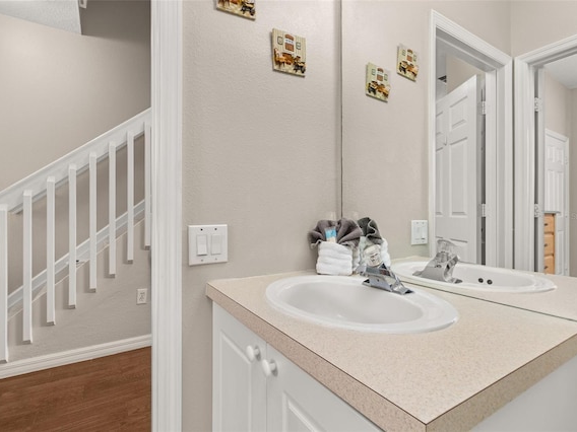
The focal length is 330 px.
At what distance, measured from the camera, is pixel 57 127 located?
2747mm

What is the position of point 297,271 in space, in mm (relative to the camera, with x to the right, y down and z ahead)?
(29, 195, 1150)

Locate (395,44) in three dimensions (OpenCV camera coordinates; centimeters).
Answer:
(36, -58, 112)

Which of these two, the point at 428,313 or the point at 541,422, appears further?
the point at 428,313

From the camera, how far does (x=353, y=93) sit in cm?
123

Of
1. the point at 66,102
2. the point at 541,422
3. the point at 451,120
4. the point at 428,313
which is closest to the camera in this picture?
the point at 541,422

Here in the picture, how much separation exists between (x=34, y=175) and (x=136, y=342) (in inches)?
51.9

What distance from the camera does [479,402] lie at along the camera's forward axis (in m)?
0.40

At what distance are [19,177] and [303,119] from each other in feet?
8.90

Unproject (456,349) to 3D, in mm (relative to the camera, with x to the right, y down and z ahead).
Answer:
(261, 208, 513)

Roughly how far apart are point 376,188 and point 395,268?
30 cm

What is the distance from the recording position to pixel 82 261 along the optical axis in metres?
2.23

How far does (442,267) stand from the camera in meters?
0.93

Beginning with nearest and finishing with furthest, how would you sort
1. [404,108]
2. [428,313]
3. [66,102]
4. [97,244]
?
[428,313]
[404,108]
[97,244]
[66,102]

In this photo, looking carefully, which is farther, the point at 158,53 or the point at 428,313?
the point at 158,53

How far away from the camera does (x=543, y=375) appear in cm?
51

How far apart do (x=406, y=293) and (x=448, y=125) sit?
0.50 meters

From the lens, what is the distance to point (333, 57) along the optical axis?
1.24m

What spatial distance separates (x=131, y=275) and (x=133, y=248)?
0.19m

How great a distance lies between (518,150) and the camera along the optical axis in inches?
29.7

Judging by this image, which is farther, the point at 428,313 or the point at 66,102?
the point at 66,102

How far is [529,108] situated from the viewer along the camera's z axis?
2.39 feet

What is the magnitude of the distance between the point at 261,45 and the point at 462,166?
73cm
